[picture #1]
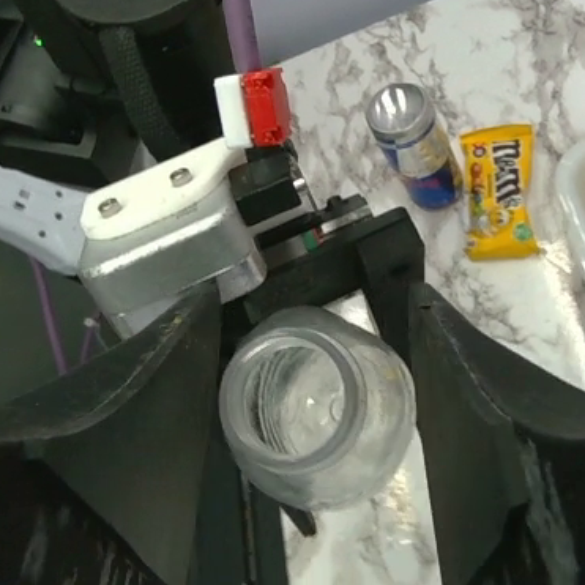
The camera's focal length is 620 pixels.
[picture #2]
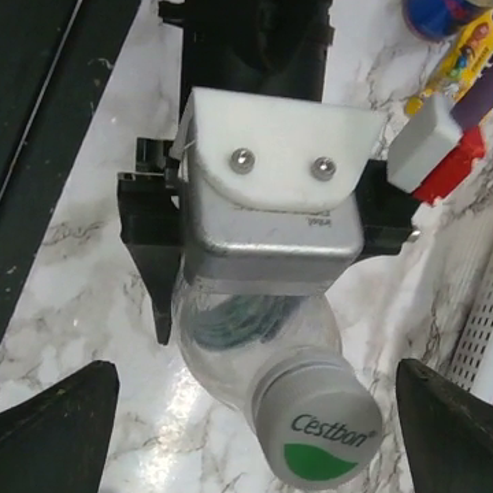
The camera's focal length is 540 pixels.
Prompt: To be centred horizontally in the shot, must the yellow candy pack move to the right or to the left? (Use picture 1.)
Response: left

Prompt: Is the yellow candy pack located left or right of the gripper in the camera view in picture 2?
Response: right

